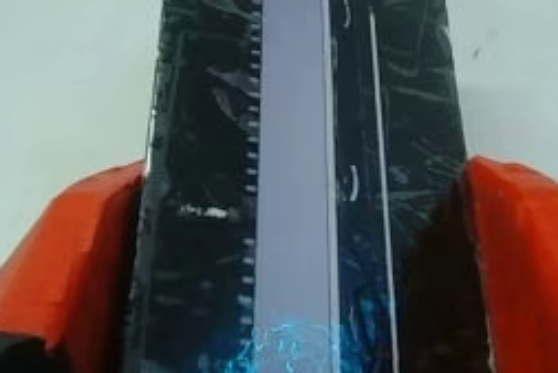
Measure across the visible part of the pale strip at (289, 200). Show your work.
True size ≈ 1.3 cm
Edge pixels: (257, 200), (336, 202)
Apparent size = √((336 − 257)² + (202 − 200)²) = 79 px
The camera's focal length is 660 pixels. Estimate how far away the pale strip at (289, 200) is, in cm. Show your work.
Depth = focal length × true size ÷ apparent size = 660 × 1.3 ÷ 79 = 10.9 cm
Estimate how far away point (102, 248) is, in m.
0.097
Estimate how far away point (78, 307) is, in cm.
8.5
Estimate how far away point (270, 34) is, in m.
0.125
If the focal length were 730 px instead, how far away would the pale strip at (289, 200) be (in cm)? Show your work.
Depth = focal length × true size ÷ apparent size = 730 × 1.3 ÷ 79 = 12.0 cm
